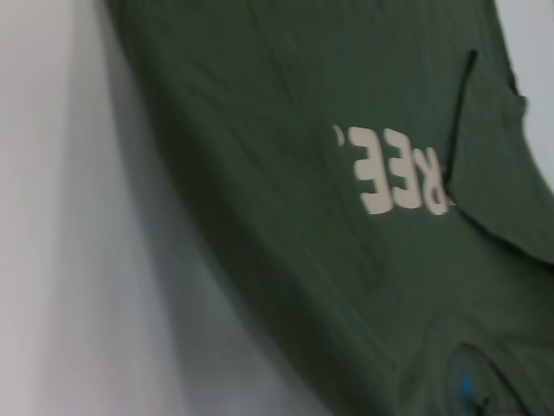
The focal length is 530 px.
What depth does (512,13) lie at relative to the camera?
640mm

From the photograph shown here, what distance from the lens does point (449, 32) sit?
47.4 cm

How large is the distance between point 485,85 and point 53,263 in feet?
1.489

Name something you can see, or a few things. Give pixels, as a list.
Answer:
- shirt (286, 112)

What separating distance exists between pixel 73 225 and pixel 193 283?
0.055 meters

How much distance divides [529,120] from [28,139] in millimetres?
569

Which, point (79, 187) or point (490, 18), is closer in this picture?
point (79, 187)

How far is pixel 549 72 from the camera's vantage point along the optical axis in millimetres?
715

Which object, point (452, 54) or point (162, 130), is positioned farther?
point (452, 54)

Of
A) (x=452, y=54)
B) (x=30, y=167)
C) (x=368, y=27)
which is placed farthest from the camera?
(x=452, y=54)

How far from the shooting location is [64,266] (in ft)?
0.586

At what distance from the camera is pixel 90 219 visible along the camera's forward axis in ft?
0.619

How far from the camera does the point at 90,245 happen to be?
7.35 inches

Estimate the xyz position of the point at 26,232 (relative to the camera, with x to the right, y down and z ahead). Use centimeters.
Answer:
(-7.9, 0.7, 17.2)

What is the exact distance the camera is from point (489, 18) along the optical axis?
553mm

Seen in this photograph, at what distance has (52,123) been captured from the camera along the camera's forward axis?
18.6cm

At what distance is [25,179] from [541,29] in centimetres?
76.3

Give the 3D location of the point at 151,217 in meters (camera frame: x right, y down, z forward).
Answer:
(-0.047, 0.002, 0.207)
